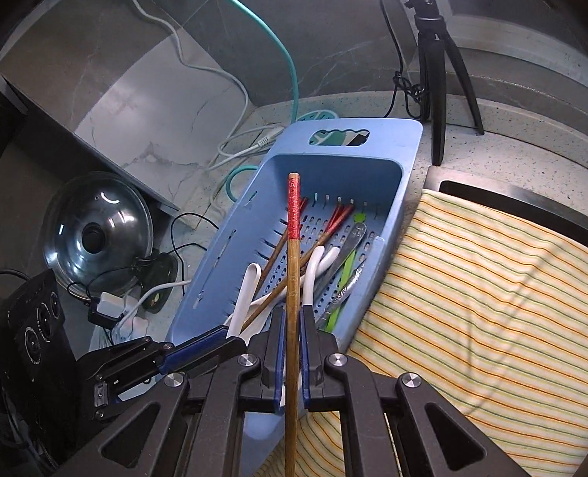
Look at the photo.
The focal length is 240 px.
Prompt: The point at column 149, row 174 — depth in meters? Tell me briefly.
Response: Roughly 0.366 meters from the viewpoint.

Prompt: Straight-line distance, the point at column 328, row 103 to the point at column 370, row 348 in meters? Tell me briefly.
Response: I get 0.385 meters.

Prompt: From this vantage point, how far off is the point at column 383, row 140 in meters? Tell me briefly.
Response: Roughly 0.204 meters from the viewpoint.

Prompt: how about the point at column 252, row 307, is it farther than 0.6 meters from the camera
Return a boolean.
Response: False

